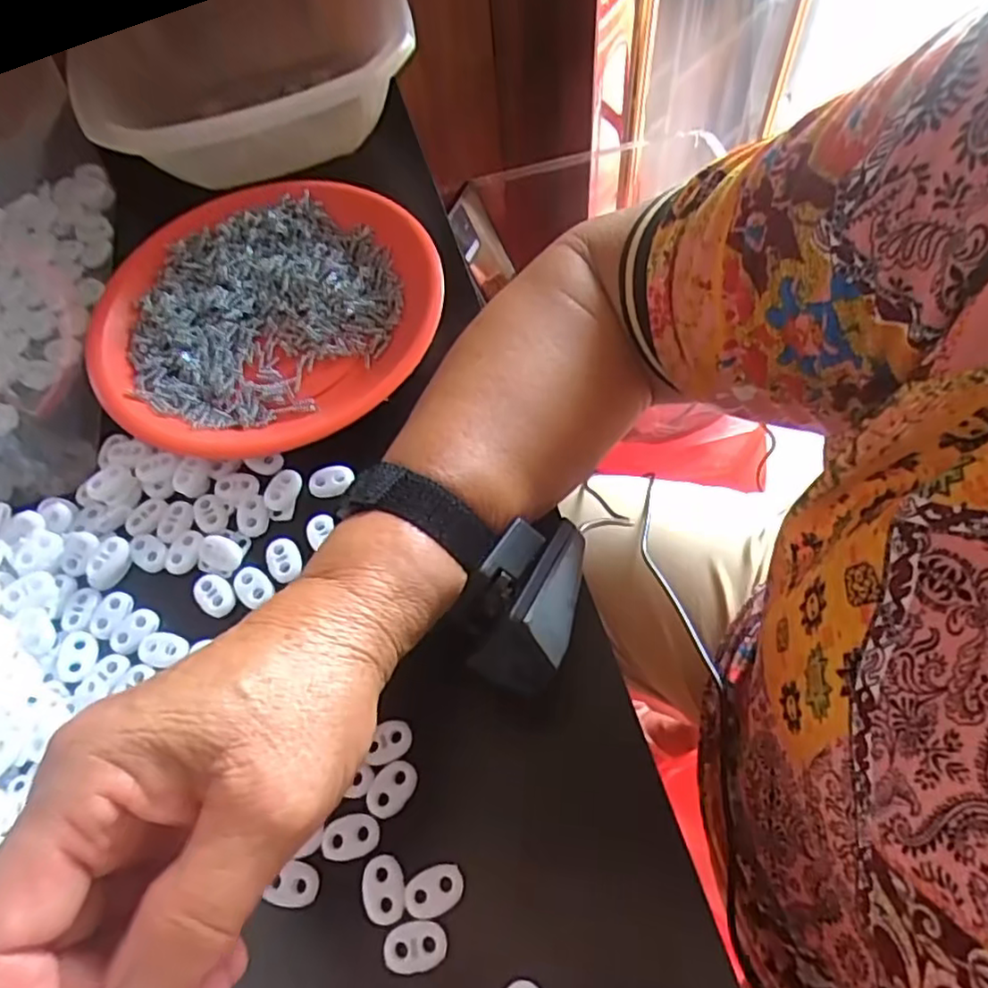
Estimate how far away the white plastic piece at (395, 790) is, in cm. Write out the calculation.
Edge pixels: (410, 763), (372, 815)
Physical size ≈ 2.6 cm
Size in the image = √((410 - 372)² + (815 - 763)²) = 64 px
Focal length ≈ 660 px
Distance = focal length × physical size / size in the image = 660 × 2.6 / 64 = 26.8 cm
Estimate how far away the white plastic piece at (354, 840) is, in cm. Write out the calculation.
Edge pixels: (323, 837), (380, 837)
Physical size ≈ 2.2 cm
Size in the image = 380 - 323 = 57 px
Distance = focal length × physical size / size in the image = 660 × 2.2 / 57 = 25.5 cm
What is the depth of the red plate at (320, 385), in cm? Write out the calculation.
Edge pixels: (89, 320), (440, 320)
Physical size ≈ 20.1 cm
Size in the image = 440 - 89 = 351 px
Distance = focal length × physical size / size in the image = 660 × 20.1 / 351 = 37.8 cm
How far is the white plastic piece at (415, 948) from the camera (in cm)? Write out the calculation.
Edge pixels: (383, 949), (447, 949)
Physical size ≈ 2.3 cm
Size in the image = 447 - 383 = 64 px
Distance = focal length × physical size / size in the image = 660 × 2.3 / 64 = 23.7 cm
